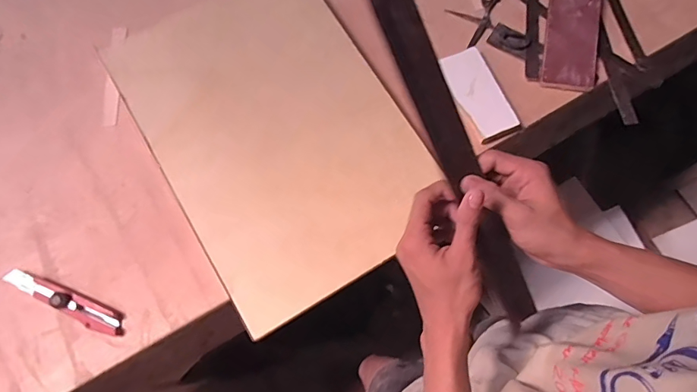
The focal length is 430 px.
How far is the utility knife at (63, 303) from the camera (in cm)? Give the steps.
Opposite edges: (6, 274), (124, 329)
True size across the view ≈ 17.1 cm
Size in pixels = √((124 - 6)² + (329 - 274)²) = 130 px
Depth = focal length × true size / size in pixels = 430 × 17.1 / 130 = 56.6 cm
